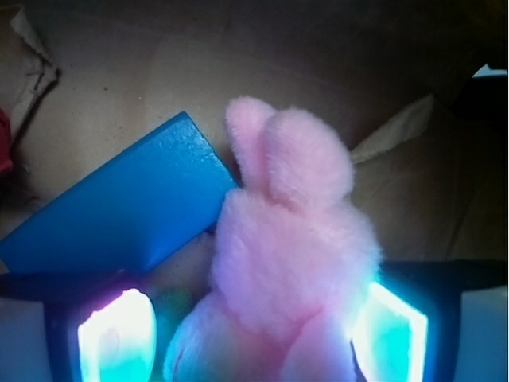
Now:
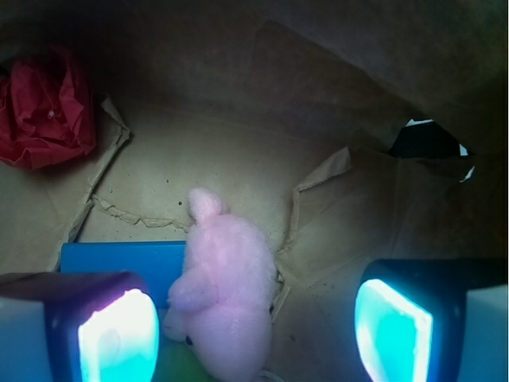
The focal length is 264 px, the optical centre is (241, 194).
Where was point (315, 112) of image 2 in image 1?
[357, 45]
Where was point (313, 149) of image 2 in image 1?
[352, 101]
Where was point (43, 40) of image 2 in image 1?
out of view
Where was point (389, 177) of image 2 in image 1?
[449, 144]
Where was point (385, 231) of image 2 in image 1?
[445, 218]
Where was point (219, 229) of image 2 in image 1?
moved
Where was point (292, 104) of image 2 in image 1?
[324, 29]
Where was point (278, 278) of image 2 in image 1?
hidden
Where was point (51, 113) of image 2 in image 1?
out of view
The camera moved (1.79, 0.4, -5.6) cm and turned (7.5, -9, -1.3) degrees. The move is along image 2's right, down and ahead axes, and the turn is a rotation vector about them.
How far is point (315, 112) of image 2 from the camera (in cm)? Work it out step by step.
Same point in image 1: (357, 45)
Lens distortion: too large to triangulate
Estimated depth ≈ 15.1 cm
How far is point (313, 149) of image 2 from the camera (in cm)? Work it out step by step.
Same point in image 1: (352, 101)
Lens distortion: small
Corrected for the turn = (352, 101) rotated by (-7.5, 9, 1.3) degrees = (401, 136)
Shift in x = 401 - 313 = 88 px
Pixels from centre = 401 - 241 = 160 px
Depth = (focal length · move right - pixels from centre · move ahead) / shift = (264 · 1.79 - 160 · (-5.6)) / 88 = (472.56 - (-896)) / 88 = 1368.56 / 88 = 15.6 cm
